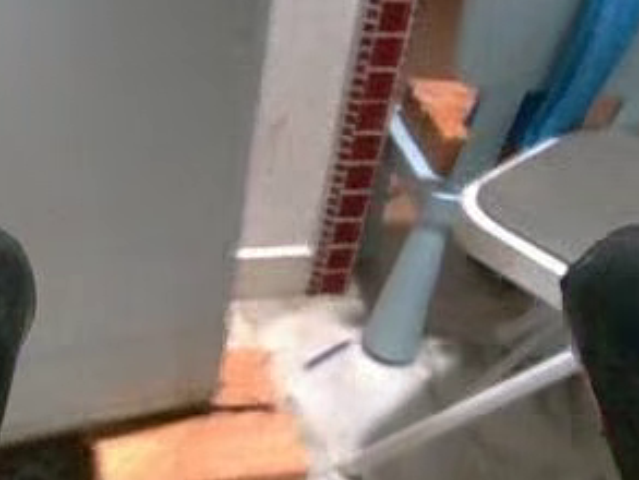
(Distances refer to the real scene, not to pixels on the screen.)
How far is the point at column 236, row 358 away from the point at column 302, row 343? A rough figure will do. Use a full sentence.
Between the point at column 236, row 358 and the point at column 302, row 343, the distance is 33cm.

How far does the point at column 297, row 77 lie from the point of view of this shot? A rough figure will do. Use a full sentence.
The estimated depth of the point at column 297, row 77 from the camera is 117cm.

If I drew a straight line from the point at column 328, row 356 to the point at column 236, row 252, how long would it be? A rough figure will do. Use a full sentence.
Going straight from the point at column 328, row 356 to the point at column 236, row 252 covers 50cm.

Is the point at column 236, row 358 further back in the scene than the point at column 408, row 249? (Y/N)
N.

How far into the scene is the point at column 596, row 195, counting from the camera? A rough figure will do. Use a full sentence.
The camera is separated from the point at column 596, row 195 by 94cm.

